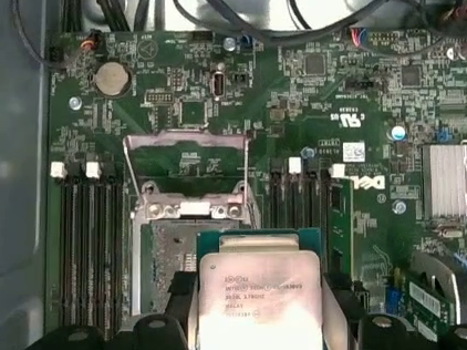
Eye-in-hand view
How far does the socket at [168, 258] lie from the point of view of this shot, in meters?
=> 0.256
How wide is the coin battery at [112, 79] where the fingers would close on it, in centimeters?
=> 2.3
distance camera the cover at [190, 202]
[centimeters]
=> 25.3
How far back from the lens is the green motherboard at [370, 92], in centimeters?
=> 26.5
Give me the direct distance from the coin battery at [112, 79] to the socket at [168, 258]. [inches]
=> 4.4
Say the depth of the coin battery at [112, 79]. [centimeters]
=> 26.3
